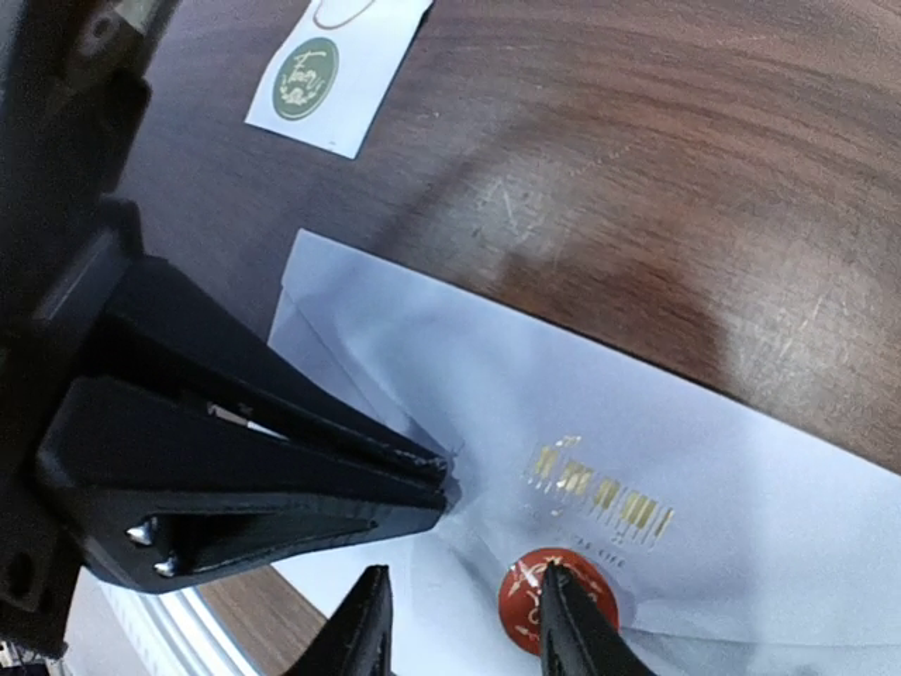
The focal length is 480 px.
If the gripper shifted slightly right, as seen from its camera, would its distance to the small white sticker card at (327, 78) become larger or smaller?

larger

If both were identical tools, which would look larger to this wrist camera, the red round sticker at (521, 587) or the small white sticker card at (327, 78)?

the red round sticker

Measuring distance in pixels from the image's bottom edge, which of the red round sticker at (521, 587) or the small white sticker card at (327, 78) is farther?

the small white sticker card

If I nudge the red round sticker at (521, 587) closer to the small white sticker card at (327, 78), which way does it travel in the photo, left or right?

left

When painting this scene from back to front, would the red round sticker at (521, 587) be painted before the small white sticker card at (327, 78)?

no

